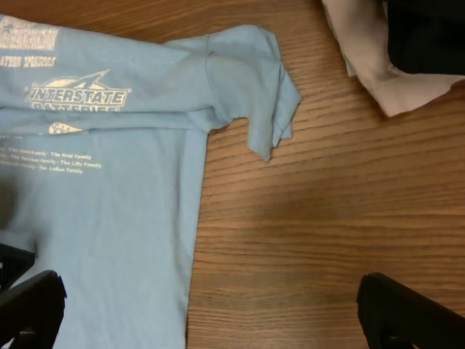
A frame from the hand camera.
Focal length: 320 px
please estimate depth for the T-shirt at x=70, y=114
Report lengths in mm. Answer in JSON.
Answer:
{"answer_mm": 362}
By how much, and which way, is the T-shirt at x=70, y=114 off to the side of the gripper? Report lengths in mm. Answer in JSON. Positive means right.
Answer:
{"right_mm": -164}
